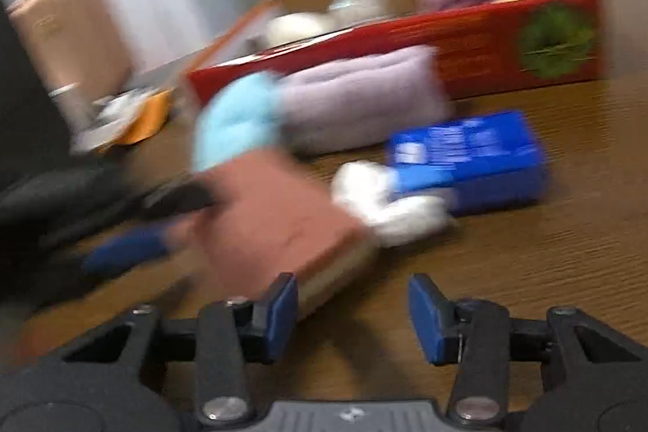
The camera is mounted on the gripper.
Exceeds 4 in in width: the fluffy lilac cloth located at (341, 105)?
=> No.
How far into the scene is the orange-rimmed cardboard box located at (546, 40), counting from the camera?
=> Around 9.8 in.
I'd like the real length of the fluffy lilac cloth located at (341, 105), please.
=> close to 4.0 in
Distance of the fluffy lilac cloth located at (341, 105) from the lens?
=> About 9.9 in from the camera.
